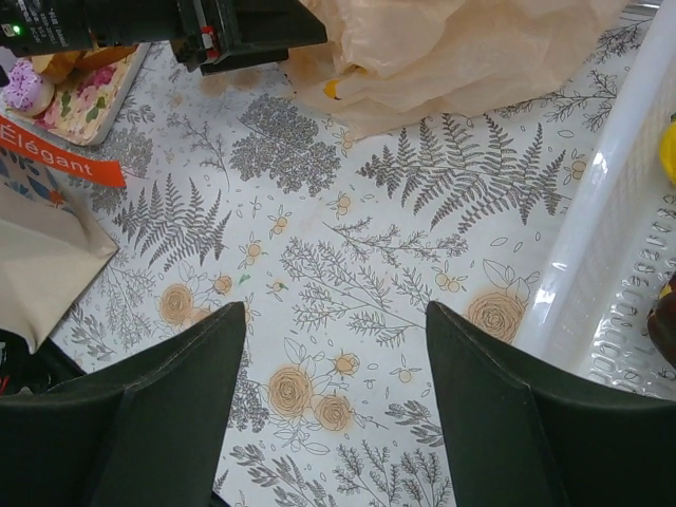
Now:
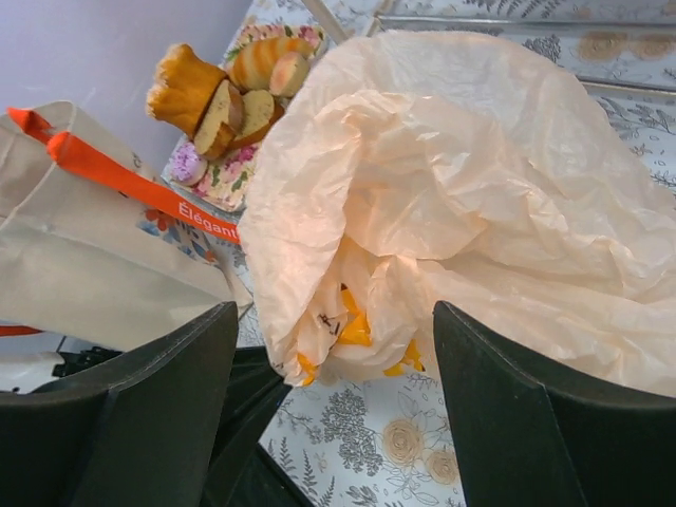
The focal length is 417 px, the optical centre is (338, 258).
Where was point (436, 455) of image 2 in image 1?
[327, 401]
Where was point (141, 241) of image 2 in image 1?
out of view
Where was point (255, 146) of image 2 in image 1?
[113, 66]
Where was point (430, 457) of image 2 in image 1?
[320, 404]
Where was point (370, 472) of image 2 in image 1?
[255, 428]
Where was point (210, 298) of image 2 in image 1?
[58, 247]
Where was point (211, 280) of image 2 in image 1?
[61, 226]
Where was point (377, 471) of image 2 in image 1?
[263, 426]
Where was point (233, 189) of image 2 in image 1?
[89, 119]
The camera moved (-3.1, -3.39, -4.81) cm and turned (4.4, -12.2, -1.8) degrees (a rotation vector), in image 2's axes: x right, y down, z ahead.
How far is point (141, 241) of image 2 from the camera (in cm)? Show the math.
Match in image 1: out of view, so can't triangulate
Depth by eye ≈ 45.2 cm
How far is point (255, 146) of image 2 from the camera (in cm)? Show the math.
Match in image 1: (113, 66)
Lens distortion: small
Without the rotation = (113, 66) rotated by (-4.4, 12.2, 1.8) degrees = (227, 112)
Parallax in y = 112 - 146 = -34 px
Pixels from centre = 112 - 258 = -146 px
Depth = (focal length × move down - pixels from centre × move ahead) / parallax = (417 × (-3.39) - (-146) × (-4.81)) / (-34) = (-1413.63 - 702.26) / (-34) = -2115.89 / (-34) = 62.2 cm
